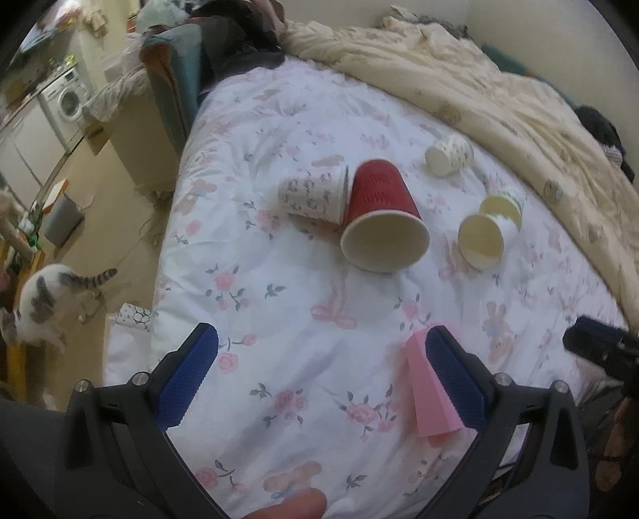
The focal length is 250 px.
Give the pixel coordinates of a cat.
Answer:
[44, 304]

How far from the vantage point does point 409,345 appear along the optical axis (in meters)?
0.21

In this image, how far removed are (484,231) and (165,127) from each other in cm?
61.7

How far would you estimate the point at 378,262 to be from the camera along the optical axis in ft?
0.83

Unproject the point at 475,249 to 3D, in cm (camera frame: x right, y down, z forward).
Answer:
(19.7, -0.9, 27.1)

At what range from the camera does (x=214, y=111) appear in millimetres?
381

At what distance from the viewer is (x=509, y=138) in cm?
36.1

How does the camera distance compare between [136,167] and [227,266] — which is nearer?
[227,266]

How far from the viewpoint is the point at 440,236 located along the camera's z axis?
0.30 meters

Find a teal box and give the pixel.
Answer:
(176, 76)

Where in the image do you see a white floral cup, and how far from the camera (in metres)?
[314,196], 0.252 metres

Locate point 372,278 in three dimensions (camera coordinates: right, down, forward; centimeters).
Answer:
(5.6, 2.4, 26.4)

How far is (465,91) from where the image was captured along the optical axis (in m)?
0.43

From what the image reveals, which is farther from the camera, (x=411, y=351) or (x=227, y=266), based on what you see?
(x=227, y=266)

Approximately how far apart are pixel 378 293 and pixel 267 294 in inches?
4.55

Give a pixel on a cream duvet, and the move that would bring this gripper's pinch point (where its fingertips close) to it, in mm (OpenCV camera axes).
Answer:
(499, 92), offset (620, -604, 405)

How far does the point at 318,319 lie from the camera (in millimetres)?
233

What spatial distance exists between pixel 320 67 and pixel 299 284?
71.5 cm

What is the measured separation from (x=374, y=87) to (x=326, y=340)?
24.51 inches

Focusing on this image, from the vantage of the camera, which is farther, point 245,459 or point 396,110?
point 396,110

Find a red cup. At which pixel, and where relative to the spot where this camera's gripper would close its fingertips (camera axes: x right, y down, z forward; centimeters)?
(382, 218), offset (5.3, -6.8, 7.6)

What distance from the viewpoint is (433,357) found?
3.91 inches
